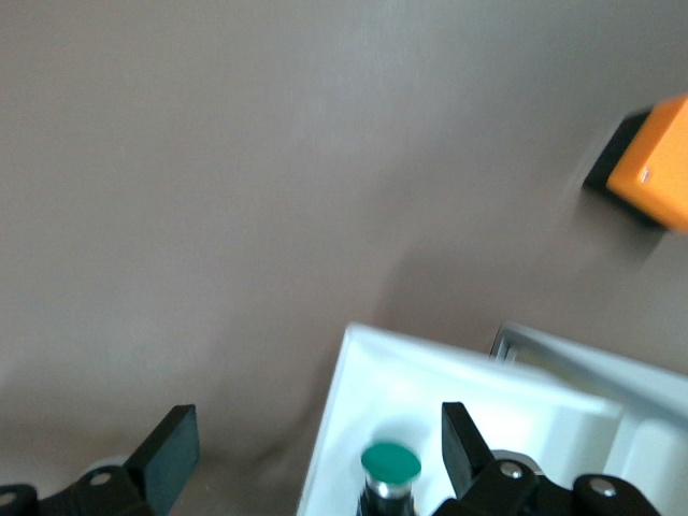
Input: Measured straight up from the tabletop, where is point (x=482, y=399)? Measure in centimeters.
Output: 9.5cm
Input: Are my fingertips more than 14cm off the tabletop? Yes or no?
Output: Yes
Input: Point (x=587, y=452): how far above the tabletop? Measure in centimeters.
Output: 11.0cm
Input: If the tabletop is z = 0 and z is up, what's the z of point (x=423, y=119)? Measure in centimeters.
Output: 0.0cm
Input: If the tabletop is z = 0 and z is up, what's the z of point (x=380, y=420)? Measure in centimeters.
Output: 9.4cm
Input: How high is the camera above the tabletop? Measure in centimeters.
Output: 34.7cm
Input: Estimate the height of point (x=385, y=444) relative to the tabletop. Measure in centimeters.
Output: 9.8cm
